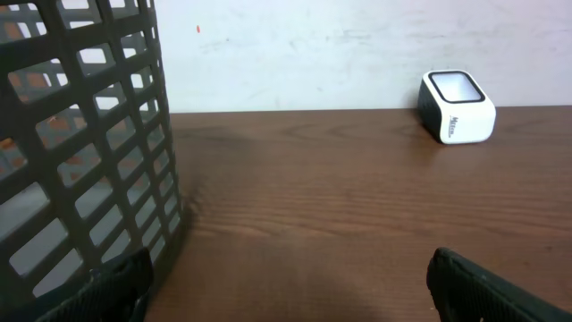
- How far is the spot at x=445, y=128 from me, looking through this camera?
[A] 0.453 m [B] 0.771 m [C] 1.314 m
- A
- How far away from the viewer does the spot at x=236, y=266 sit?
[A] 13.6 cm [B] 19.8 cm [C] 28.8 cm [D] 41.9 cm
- C
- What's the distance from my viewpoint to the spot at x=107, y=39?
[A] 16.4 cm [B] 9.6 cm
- A
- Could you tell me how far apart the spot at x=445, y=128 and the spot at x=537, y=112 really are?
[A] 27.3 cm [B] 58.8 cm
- A
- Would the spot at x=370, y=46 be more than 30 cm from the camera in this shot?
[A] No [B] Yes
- B
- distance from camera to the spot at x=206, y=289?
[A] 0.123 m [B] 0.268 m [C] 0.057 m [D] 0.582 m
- B
